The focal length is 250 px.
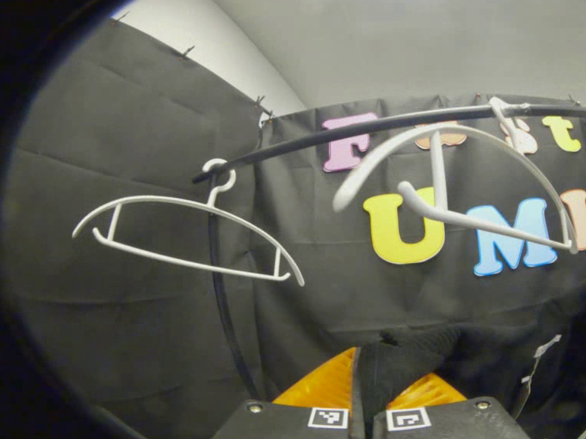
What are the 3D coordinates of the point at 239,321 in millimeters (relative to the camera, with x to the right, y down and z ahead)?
(-240, 451, 909)

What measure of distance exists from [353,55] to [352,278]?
2164 millimetres

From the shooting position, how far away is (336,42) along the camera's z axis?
1636 mm

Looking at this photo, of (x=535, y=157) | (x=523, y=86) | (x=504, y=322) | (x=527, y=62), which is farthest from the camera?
(x=523, y=86)

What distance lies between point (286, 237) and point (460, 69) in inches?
89.81

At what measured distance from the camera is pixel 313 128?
1278 millimetres

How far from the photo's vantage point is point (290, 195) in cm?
117.6

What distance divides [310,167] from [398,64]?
5.471ft

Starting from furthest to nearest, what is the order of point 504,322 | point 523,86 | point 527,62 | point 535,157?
point 523,86, point 527,62, point 535,157, point 504,322

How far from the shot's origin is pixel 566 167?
54.2 cm

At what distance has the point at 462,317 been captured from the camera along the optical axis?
2.090 ft

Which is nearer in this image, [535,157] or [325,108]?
[535,157]

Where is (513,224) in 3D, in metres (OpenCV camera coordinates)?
(0.811, 0.022, 0.650)

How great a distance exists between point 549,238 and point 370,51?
7.102ft

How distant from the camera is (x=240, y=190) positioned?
1205 millimetres

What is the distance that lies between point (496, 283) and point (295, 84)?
2635 millimetres

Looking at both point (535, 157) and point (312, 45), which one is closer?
point (535, 157)

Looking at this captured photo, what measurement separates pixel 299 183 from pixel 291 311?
0.662 meters

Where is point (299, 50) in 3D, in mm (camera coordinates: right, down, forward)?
(-97, -1758, 1802)

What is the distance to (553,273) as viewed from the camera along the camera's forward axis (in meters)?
0.492

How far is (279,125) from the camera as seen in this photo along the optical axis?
141.2 centimetres

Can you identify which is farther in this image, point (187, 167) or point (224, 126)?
point (224, 126)

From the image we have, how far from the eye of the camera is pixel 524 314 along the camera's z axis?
0.515m
